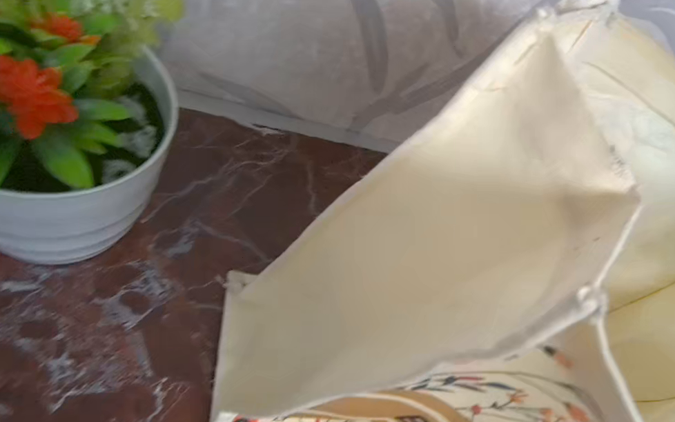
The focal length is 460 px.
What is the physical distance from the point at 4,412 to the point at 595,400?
0.329 m

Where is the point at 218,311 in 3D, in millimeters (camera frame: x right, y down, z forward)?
(-87, 74, 378)

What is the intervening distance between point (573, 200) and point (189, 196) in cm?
32.9

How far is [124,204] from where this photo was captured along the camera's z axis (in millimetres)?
304

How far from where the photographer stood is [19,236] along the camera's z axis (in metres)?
0.295

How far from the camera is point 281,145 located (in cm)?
47.7

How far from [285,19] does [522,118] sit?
1.032ft

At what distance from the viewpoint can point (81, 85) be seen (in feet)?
0.841

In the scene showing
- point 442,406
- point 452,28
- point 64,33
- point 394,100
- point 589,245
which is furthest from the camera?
point 394,100

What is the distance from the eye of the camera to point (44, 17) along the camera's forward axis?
0.829ft

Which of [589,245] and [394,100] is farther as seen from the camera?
[394,100]

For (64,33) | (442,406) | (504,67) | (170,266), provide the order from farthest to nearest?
1. (170,266)
2. (64,33)
3. (442,406)
4. (504,67)

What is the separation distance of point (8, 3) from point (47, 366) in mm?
199

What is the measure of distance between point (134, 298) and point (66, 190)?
110mm

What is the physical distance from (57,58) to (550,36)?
21.6 cm

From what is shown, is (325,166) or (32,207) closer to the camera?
(32,207)

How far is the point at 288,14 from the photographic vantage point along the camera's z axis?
43.2 centimetres

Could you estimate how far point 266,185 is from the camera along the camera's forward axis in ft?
1.475

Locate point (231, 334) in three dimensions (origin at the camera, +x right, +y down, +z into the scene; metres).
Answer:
(-0.073, 0.085, 0.351)

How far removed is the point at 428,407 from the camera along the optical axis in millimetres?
238

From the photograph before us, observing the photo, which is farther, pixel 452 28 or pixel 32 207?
pixel 452 28

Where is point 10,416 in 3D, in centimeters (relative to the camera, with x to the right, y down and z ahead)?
(-18.6, 11.5, 30.6)

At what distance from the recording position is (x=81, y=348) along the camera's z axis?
0.336 metres
